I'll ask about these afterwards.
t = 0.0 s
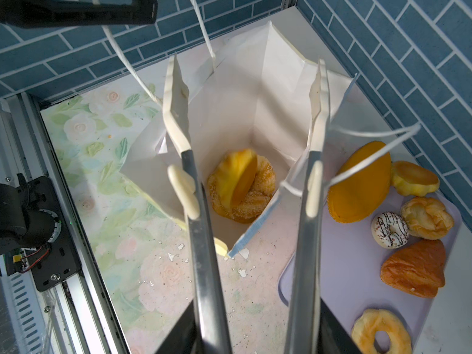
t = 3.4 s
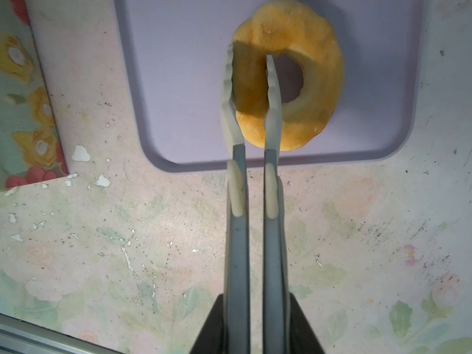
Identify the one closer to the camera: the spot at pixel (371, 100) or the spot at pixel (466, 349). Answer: The spot at pixel (371, 100)
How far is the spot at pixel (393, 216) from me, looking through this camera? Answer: 213 millimetres
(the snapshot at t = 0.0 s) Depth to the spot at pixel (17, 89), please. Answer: 509 millimetres
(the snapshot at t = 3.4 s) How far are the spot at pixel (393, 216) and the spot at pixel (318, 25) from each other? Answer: 195 millimetres
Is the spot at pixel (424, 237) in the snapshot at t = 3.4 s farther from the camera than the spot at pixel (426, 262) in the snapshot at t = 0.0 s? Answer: No
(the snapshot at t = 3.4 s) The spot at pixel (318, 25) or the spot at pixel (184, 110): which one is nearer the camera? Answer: The spot at pixel (318, 25)
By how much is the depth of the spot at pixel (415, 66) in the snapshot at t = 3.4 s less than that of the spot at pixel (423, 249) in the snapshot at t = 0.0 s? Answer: 181 millimetres
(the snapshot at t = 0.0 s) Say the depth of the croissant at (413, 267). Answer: 352 millimetres
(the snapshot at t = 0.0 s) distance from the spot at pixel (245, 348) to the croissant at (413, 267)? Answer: 344 millimetres
